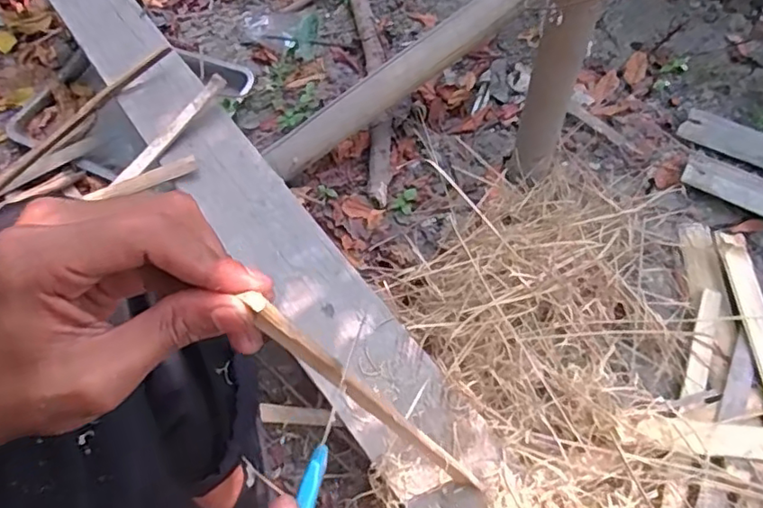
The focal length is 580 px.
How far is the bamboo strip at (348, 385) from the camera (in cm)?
34.6
